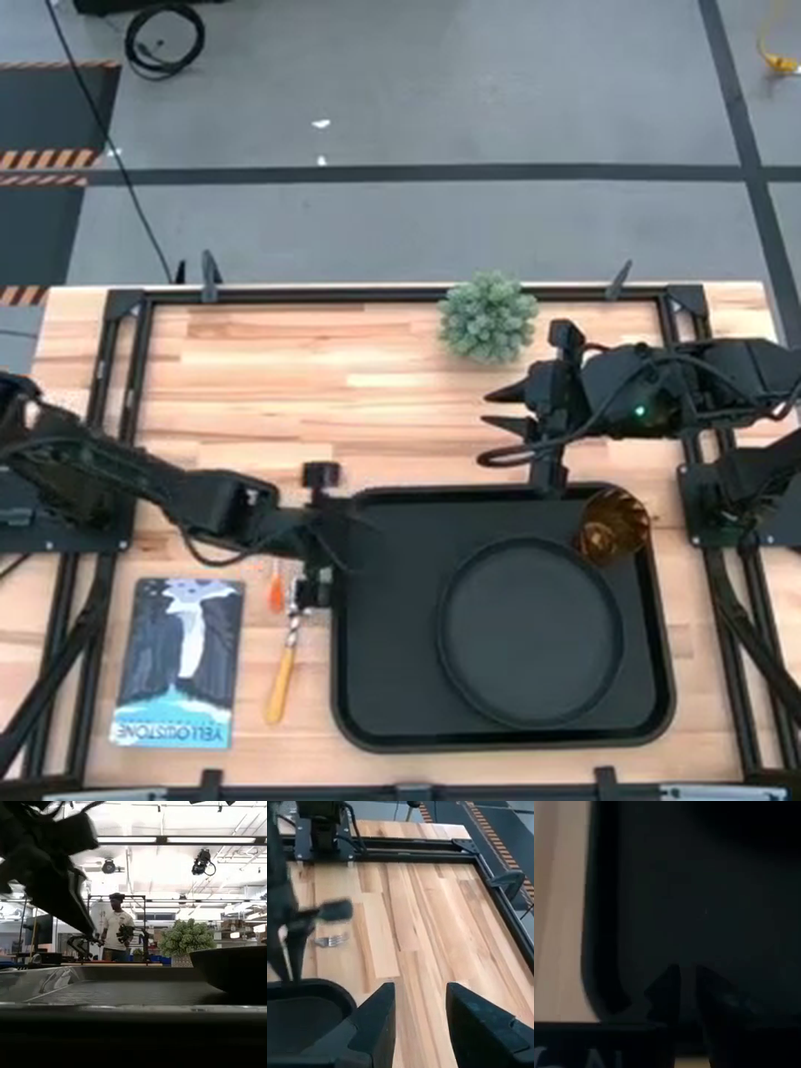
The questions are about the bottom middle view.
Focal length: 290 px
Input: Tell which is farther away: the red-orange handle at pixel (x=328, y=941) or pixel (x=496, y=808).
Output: pixel (x=496, y=808)
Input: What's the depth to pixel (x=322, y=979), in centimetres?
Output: 43.0
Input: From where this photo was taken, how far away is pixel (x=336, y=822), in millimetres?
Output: 595
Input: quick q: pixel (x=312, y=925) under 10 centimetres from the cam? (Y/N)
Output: N
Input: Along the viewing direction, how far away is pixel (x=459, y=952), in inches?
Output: 21.4
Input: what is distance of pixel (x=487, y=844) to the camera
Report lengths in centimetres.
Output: 246.7
